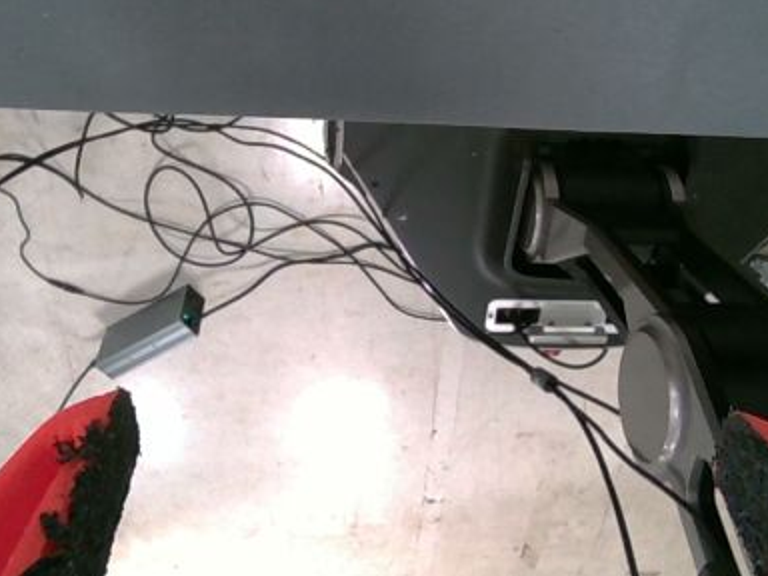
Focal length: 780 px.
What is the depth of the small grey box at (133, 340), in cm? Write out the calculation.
Actual span: about 23.7 cm
Endpoints: (94, 362), (203, 302)
Apparent span = sqrt((203 - 94)^2 + (362 - 302)^2) = 124 px
Depth = focal length * actual span / apparent span = 780 * 23.7 / 124 = 149.1 cm
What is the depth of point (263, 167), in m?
1.29
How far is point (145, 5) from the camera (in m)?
0.21
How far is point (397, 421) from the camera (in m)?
1.70
